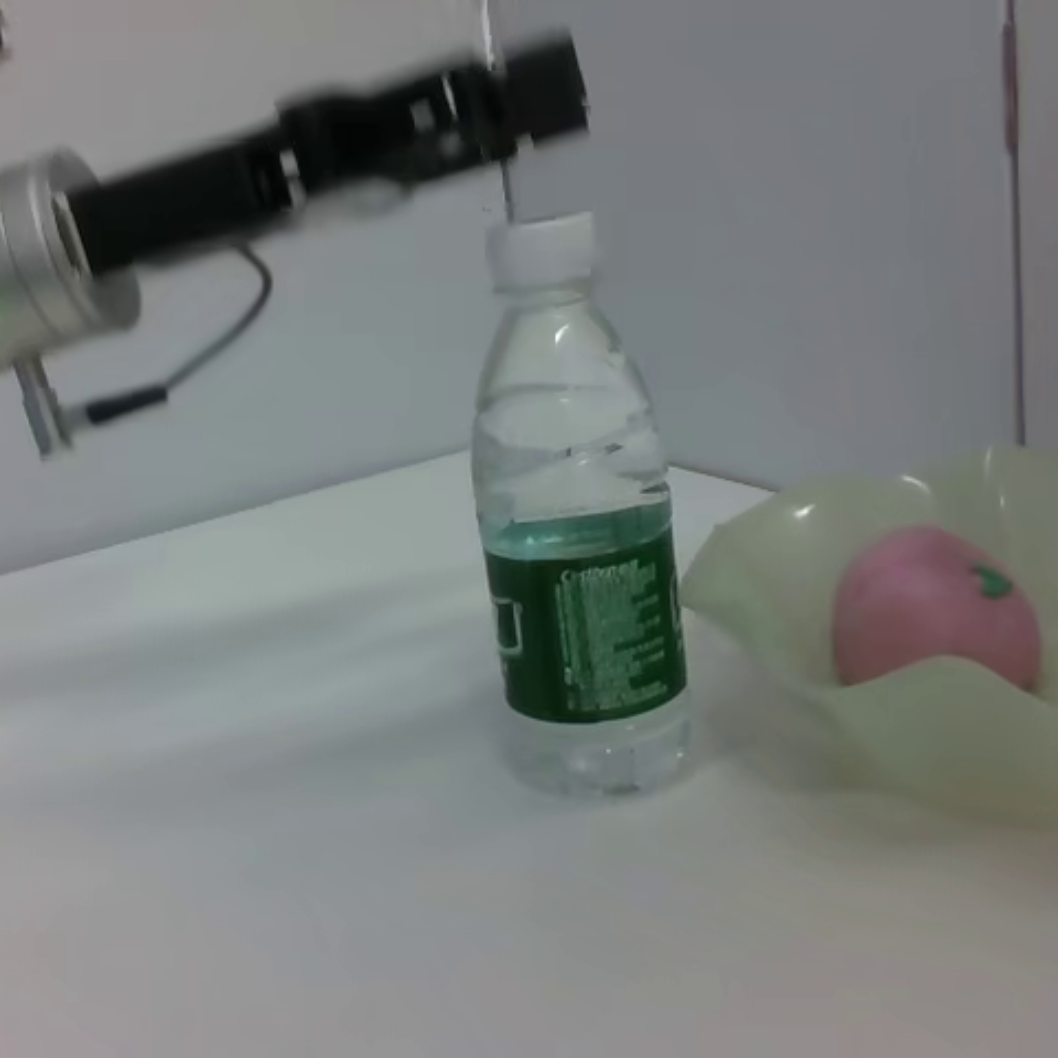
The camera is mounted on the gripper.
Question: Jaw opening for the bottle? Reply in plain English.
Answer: Around 2.2 in, I'd say.

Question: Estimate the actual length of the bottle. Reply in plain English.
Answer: Looks like 6.9 in.

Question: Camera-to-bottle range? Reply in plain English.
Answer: The camera is 14.9 in from the bottle.

